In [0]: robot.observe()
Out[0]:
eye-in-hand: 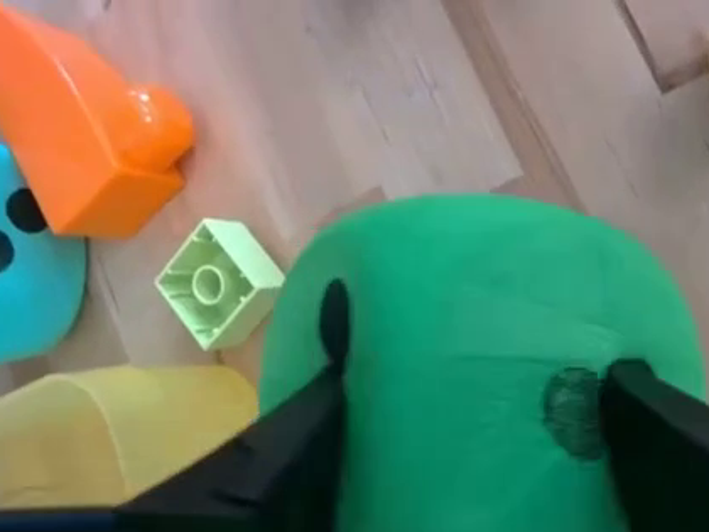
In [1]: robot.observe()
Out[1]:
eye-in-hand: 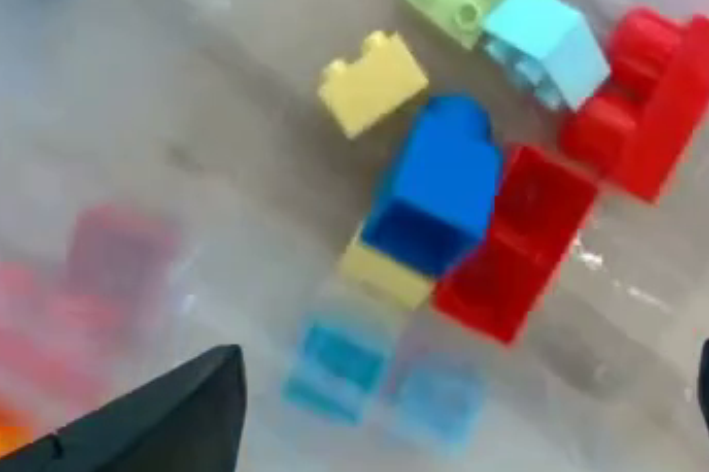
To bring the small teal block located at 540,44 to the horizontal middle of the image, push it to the left.
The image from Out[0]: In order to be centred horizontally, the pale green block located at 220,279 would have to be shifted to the right.
